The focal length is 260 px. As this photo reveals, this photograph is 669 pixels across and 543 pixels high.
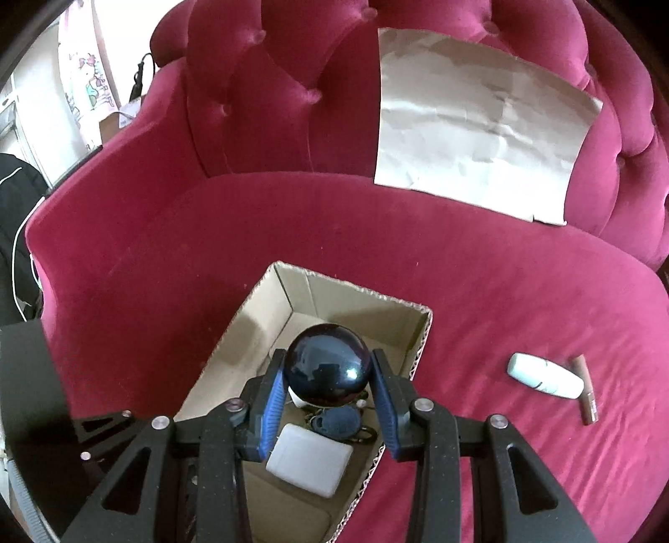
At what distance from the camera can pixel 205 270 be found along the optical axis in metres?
0.295

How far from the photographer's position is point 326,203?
33.7cm

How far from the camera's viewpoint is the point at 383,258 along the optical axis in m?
0.268

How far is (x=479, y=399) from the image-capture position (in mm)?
175

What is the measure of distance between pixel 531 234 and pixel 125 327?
0.553 metres

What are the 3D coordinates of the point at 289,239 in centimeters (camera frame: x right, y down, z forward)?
(-5.0, -6.1, 30.4)

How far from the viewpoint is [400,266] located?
0.259 metres

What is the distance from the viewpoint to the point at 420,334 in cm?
16.6

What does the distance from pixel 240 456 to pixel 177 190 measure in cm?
55.1

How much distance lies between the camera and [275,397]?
0.290 feet

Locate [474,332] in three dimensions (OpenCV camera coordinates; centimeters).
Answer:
(13.2, 3.9, 20.8)

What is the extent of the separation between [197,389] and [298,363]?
88mm

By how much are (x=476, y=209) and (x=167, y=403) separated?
1.425ft

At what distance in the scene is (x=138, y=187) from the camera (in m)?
0.359

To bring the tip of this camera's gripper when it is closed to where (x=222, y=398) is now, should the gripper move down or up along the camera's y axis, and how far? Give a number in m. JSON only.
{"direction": "down", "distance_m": 0.045}

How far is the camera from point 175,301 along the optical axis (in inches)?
10.71

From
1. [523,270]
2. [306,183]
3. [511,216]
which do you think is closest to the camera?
[523,270]

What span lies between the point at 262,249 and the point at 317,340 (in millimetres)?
220

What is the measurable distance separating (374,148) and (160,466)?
0.408m

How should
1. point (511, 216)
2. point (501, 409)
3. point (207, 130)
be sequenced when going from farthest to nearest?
point (207, 130)
point (511, 216)
point (501, 409)

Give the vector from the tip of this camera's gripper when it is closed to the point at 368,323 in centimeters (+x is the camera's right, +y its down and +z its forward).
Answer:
(2.9, -1.0, 6.7)

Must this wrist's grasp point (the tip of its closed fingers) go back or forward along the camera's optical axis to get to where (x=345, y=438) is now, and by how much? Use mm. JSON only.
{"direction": "forward", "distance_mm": 24}

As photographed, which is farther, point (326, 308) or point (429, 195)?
point (429, 195)

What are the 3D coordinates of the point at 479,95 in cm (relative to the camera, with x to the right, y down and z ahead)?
(18.9, -24.6, 21.4)

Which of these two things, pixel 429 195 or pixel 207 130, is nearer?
pixel 429 195

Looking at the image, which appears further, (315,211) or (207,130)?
(207,130)

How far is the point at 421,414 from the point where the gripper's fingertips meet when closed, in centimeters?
6.4
